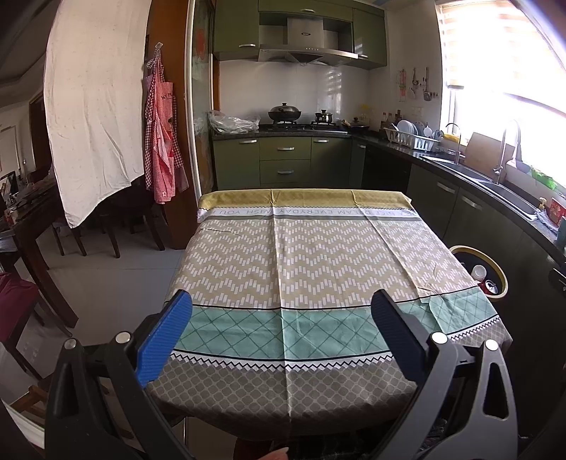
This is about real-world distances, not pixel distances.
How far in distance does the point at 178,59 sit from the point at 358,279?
143.9 centimetres

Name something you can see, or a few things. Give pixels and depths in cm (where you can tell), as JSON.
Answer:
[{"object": "red apron", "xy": [161, 131], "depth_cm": 105.7}, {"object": "white sheet", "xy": [96, 106]}, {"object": "table", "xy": [300, 261], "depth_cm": 39.5}]

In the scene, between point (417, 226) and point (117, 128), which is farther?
point (117, 128)

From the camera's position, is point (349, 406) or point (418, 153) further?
point (418, 153)

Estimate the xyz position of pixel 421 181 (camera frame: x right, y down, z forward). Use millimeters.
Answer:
(786, -281, 1013)

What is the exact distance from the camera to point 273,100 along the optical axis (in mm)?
1994

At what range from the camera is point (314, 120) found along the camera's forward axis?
2128 mm

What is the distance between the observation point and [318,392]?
19.1cm

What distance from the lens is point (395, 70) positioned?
1.51 m

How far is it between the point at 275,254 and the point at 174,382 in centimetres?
28.5

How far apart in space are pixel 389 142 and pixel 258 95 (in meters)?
1.39

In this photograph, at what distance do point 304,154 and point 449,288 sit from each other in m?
1.74

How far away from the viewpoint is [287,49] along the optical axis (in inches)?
55.44

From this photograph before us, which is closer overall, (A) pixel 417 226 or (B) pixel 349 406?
(B) pixel 349 406

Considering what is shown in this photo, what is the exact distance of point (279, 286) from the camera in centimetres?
33.7

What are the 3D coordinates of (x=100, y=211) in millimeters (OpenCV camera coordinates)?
(-1489, -172, 1332)

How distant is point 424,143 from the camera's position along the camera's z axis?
1279 millimetres

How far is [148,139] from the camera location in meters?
1.04
